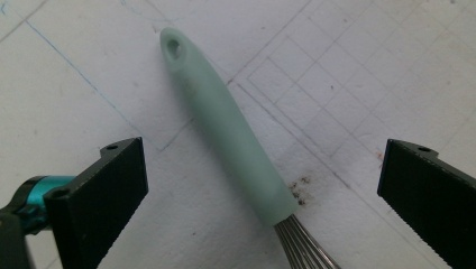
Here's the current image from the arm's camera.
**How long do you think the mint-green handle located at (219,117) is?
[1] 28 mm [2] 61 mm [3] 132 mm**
[3] 132 mm

